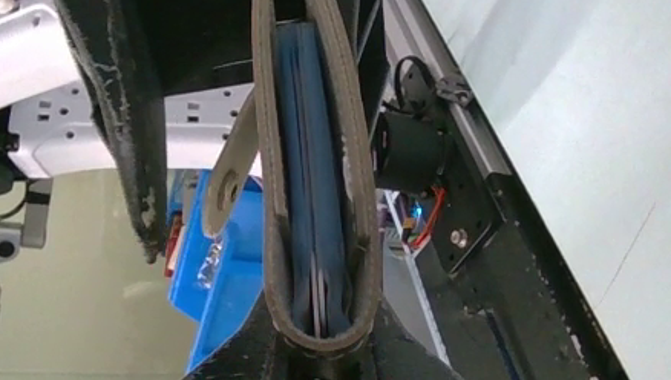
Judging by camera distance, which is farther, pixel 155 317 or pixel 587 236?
pixel 155 317

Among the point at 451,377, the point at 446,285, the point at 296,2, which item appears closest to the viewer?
the point at 451,377

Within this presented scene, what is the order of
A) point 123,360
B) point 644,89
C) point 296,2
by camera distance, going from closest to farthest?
point 296,2, point 644,89, point 123,360

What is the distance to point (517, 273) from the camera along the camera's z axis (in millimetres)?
461

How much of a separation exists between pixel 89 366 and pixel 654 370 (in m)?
1.49

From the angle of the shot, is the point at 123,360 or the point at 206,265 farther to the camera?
the point at 123,360

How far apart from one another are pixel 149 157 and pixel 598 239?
1.059 ft

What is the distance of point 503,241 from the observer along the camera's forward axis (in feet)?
1.57

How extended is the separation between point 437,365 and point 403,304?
0.50 m

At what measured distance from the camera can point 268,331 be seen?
10.6 centimetres

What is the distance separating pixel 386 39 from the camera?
0.68 meters

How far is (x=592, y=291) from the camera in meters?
0.40

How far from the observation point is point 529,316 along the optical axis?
446 mm

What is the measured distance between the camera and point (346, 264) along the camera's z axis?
10.0 cm

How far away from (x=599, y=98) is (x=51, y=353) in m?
1.47

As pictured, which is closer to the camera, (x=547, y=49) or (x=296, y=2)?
(x=296, y=2)

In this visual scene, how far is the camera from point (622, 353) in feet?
1.24

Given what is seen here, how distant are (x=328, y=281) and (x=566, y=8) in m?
0.42

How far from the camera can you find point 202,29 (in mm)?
199

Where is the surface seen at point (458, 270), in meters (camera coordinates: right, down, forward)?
(0.097, 0.064, 0.518)

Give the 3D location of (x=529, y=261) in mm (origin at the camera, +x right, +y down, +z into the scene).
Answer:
(133, 49, 453)

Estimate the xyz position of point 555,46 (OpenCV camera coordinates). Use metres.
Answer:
(0.153, -0.100, 0.464)

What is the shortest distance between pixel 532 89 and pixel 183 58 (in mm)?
337
